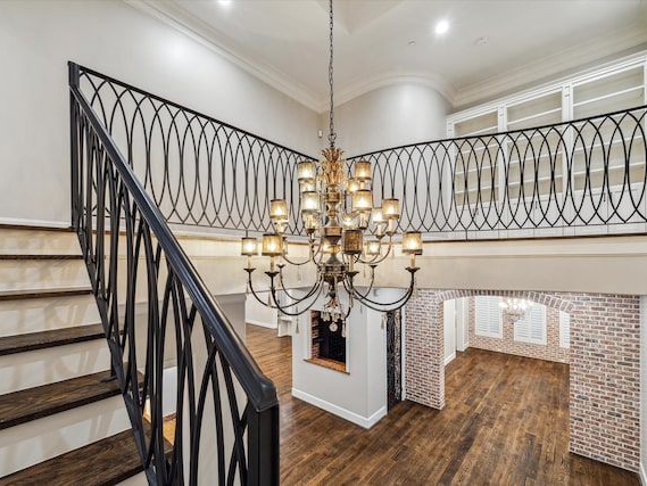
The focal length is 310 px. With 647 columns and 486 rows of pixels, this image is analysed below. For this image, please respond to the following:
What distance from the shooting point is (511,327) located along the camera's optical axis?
28.1 feet

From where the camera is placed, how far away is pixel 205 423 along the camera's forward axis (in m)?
3.36

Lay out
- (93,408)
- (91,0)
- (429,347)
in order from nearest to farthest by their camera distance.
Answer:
(93,408) < (91,0) < (429,347)

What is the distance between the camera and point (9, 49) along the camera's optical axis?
2.68m

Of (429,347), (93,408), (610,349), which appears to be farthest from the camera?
(429,347)

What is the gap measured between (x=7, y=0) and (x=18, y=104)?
89 cm

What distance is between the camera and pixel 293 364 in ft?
20.5

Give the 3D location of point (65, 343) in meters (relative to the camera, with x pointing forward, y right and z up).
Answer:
(1.41, -1.16, -0.45)

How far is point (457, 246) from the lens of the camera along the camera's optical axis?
3136 millimetres

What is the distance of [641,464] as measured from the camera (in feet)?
13.2

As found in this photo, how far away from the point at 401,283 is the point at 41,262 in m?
2.97

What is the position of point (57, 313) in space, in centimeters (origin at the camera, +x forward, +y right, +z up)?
(159, -135, -36)

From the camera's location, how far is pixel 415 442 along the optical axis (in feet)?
15.7

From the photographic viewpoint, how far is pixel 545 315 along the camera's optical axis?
8.06m

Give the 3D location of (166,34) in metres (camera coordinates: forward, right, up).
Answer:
(3.73, -1.86, 2.47)

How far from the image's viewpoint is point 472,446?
15.2ft

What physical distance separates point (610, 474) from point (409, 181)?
4.76 metres

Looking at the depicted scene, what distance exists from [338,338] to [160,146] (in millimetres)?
4355

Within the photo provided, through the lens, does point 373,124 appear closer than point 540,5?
No

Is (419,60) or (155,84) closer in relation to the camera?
(155,84)

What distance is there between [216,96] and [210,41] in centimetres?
67

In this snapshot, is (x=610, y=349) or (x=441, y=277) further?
(x=610, y=349)

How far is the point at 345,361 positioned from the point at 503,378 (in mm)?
3990
